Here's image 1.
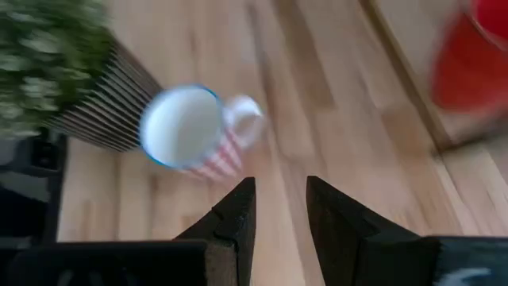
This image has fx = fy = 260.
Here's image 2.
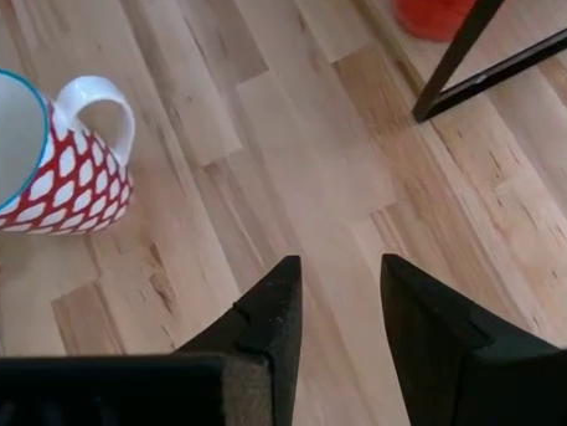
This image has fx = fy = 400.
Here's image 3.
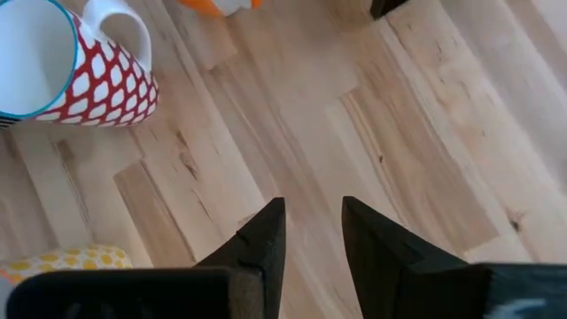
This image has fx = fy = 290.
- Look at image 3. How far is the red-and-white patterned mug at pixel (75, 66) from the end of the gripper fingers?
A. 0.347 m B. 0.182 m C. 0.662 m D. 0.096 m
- B
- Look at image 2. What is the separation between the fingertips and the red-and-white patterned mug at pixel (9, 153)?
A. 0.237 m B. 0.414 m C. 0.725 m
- A
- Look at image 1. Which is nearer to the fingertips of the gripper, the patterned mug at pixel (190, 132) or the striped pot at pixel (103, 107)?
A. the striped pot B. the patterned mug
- B
